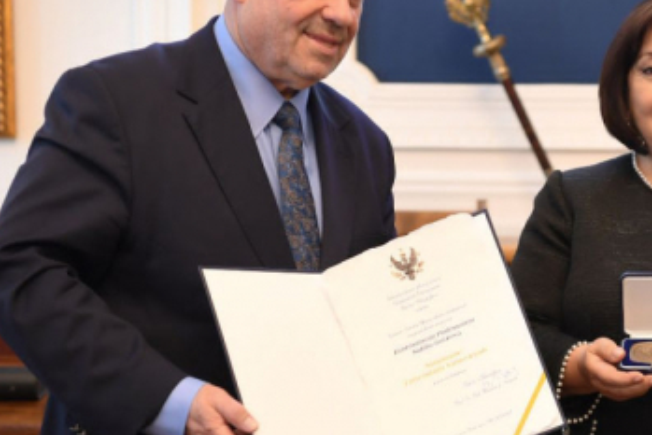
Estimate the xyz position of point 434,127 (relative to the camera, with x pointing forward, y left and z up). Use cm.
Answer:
(442, -40, 33)

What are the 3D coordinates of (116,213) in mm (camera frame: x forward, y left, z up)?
(1548, 263, 4)

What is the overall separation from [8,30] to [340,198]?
10.6 ft

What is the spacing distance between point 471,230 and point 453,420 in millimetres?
268

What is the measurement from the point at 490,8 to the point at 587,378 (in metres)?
2.94

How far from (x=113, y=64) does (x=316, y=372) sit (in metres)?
0.50

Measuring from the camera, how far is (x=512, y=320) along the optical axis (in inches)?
63.5

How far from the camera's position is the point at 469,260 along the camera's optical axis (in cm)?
165

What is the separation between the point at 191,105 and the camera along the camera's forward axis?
1.65 m

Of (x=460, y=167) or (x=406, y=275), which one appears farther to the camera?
(x=460, y=167)

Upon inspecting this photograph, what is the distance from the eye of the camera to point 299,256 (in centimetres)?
165

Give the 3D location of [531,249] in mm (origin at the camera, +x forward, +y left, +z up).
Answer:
(1813, -311, -48)

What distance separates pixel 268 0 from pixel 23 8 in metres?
3.24

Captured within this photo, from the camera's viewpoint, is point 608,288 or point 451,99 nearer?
point 608,288

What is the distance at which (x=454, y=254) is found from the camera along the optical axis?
1.65m

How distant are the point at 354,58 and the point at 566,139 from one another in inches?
32.8

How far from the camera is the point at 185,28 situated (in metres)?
4.51

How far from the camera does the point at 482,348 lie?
1.60 metres

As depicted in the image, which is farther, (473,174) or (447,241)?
(473,174)

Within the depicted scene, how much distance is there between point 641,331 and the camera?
1.61m

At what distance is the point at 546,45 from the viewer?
4393 millimetres
